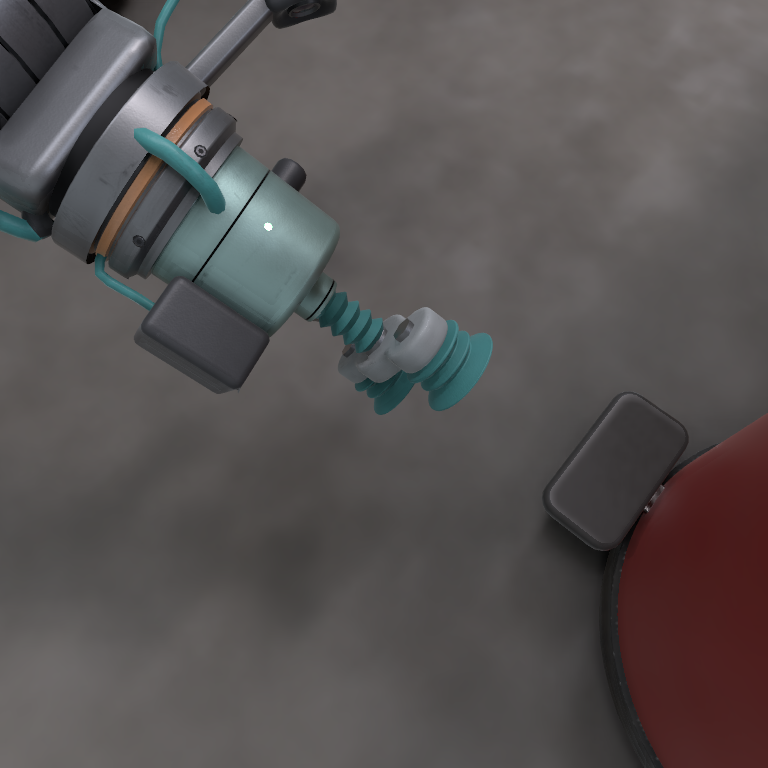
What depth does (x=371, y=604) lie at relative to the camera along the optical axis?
38.9 cm

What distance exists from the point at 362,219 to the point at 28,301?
9.85 inches

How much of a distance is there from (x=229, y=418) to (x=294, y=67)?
1.054 ft

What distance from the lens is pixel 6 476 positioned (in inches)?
16.50

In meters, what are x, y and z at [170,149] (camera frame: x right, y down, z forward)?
(-0.059, -0.065, 0.180)

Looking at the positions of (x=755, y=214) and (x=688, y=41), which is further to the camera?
(x=688, y=41)

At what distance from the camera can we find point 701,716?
0.271 m

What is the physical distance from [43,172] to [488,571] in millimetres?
318

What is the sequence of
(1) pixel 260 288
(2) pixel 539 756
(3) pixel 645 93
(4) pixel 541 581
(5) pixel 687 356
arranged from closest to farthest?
(1) pixel 260 288 → (2) pixel 539 756 → (4) pixel 541 581 → (5) pixel 687 356 → (3) pixel 645 93

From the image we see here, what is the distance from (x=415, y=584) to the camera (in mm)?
394

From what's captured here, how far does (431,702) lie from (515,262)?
30.2cm

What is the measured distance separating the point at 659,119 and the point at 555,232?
149mm

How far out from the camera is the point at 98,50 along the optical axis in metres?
0.188

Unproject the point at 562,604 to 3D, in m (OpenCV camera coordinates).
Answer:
(0.107, 0.132, 0.389)

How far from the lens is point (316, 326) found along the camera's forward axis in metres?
0.462

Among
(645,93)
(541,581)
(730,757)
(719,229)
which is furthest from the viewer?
(645,93)

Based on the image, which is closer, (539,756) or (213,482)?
(539,756)

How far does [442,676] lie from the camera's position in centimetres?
37.4

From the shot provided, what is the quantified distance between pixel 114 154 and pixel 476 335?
128 mm

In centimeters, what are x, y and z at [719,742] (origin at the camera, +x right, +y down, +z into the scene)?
(13.4, 14.4, 26.1)

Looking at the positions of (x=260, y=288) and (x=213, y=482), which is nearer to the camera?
(x=260, y=288)

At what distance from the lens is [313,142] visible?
0.528m

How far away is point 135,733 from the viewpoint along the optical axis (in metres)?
0.362
